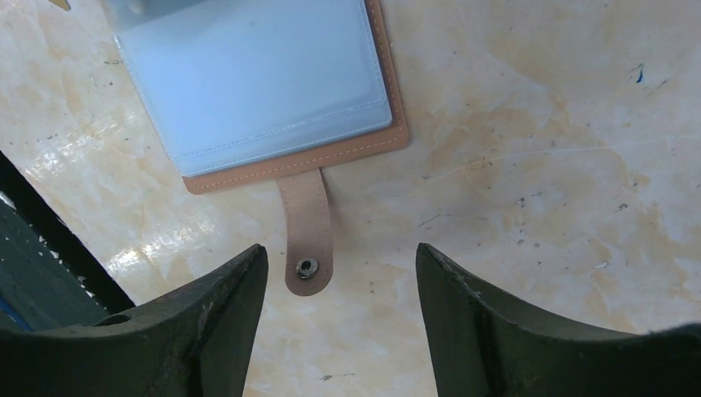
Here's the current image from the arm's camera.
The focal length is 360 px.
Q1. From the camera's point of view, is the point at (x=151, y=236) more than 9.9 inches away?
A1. no

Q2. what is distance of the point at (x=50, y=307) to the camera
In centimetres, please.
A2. Depth: 22 centimetres.

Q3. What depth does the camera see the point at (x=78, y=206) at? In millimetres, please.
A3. It's 186 millimetres away.

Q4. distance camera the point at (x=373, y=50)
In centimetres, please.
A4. Close to 12 centimetres.

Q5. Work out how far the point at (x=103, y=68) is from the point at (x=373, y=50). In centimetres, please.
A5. Estimated: 12 centimetres.

